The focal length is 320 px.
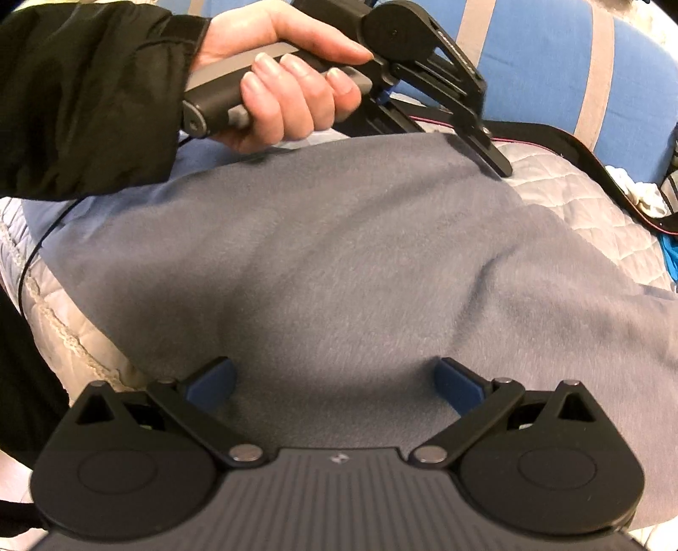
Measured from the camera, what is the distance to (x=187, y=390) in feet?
0.277

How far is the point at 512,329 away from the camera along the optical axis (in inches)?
5.00

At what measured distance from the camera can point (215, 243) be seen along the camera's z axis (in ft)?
0.499

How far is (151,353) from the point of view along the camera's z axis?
0.412 feet

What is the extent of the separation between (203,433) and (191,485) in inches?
0.71

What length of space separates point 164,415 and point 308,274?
3.52 inches

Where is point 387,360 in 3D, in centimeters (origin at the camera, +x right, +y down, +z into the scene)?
(2.0, 3.0, 12.3)

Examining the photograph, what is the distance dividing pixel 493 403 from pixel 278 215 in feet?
0.438

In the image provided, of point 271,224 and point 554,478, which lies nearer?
point 554,478

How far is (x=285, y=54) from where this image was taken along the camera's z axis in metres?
0.167

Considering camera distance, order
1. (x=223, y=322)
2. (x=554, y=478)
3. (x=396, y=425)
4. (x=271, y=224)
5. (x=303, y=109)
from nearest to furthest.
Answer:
(x=554, y=478)
(x=396, y=425)
(x=223, y=322)
(x=271, y=224)
(x=303, y=109)

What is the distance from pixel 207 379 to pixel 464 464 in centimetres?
8.4

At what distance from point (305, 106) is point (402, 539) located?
0.702 feet

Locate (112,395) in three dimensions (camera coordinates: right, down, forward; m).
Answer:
(-0.061, 0.030, 0.065)

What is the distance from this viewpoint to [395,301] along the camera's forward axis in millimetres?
136

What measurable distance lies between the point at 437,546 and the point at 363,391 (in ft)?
0.281

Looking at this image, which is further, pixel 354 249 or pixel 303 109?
pixel 303 109

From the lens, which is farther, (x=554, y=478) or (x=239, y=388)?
(x=239, y=388)

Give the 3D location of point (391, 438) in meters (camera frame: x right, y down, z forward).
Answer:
(0.021, 0.058, 0.108)

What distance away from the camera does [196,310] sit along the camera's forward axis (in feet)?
0.442

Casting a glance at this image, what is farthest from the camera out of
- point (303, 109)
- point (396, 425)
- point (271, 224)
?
point (303, 109)

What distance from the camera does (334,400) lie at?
0.116m

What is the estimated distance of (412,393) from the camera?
4.58 inches
